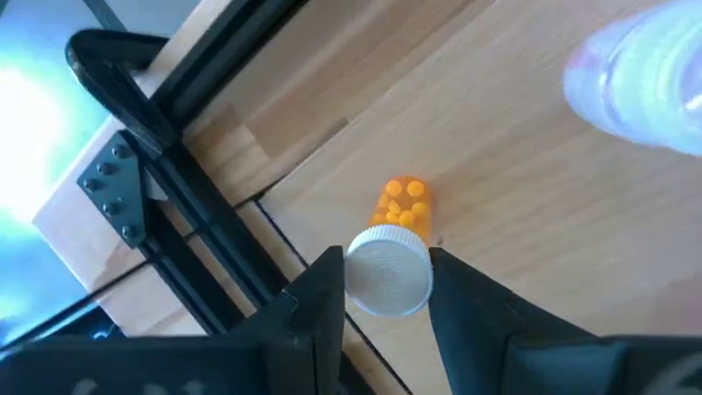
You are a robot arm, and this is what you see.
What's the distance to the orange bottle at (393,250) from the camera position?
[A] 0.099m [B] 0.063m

[A] 0.099m

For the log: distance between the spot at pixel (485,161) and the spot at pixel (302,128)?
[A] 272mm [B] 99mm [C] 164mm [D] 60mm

[B] 99mm

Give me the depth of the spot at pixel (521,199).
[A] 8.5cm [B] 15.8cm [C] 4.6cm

[B] 15.8cm

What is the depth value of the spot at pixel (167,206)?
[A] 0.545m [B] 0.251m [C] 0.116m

[B] 0.251m

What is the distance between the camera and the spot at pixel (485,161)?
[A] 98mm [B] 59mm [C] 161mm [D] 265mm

[C] 161mm

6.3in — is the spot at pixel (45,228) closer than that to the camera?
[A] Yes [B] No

[B] No

